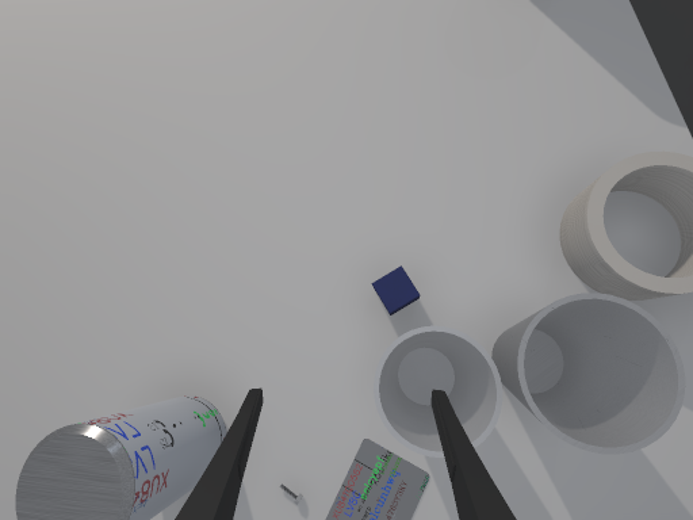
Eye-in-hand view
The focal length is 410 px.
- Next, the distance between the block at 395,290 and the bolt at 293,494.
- 16.9 cm
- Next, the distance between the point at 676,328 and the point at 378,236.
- 22.7 cm
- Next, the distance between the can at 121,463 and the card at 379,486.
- 17.8 cm
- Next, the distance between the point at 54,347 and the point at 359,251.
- 27.6 cm
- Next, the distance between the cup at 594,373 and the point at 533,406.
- 8.9 cm
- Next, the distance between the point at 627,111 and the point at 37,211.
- 52.4 cm
